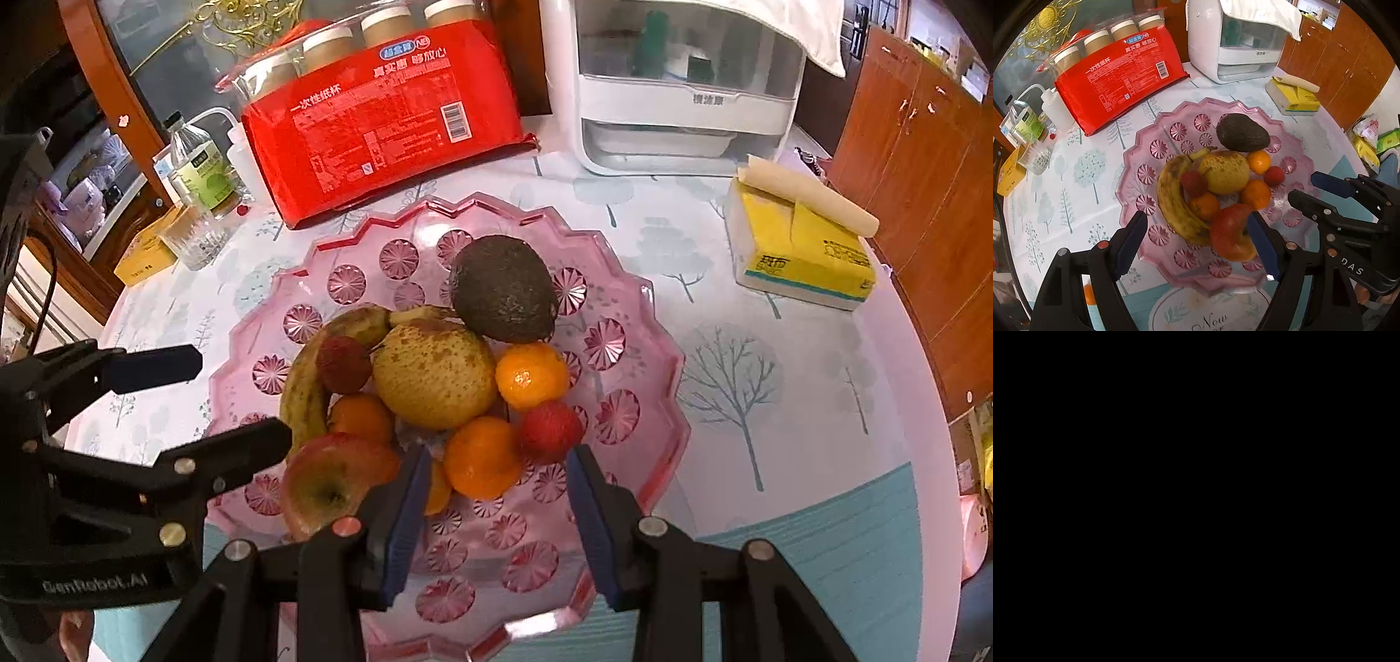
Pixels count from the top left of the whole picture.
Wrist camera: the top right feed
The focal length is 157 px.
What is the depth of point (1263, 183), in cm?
20.9
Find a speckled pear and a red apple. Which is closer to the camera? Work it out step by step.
Speckled pear: at (1224, 171), depth ≈ 19.2 cm
Red apple: at (1229, 232), depth ≈ 14.1 cm
Compare the depths: 14.1 < 19.2
Closer to the camera: red apple
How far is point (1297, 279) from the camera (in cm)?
4.7
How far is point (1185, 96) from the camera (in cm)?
33.8
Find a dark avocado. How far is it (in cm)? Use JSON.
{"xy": [1242, 133], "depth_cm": 19.8}
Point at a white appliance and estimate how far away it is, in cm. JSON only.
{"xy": [1237, 48], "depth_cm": 25.5}
